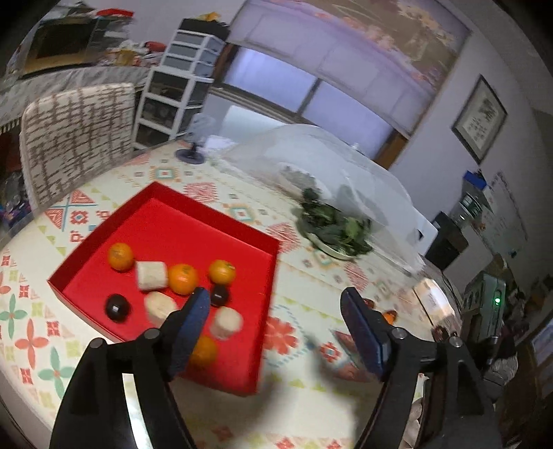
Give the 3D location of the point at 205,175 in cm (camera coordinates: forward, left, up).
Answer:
(45.0, 15.8, 13.1)

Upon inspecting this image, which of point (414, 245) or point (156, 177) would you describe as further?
point (414, 245)

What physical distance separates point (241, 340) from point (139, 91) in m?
1.62

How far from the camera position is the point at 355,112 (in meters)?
1.33

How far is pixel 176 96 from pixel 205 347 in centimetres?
146.3

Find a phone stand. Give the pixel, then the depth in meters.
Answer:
(189,155), 0.479 meters

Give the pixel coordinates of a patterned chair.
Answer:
(76, 138)

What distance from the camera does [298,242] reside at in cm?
42.4

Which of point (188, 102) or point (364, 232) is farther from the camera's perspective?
point (188, 102)

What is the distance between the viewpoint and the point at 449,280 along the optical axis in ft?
2.73

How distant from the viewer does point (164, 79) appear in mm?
993

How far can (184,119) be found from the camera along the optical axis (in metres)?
1.18

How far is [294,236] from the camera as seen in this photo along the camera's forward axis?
1.423 ft

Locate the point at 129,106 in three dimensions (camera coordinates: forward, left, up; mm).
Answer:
(455, 455, 395)

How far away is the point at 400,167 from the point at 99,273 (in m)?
1.73

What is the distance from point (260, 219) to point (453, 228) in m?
1.67

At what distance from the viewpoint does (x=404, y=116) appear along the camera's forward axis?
44.90 inches

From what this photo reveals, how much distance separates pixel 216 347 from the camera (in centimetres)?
17.7

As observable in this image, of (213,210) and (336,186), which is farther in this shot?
(336,186)

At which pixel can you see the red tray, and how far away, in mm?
[194, 235], 302 mm
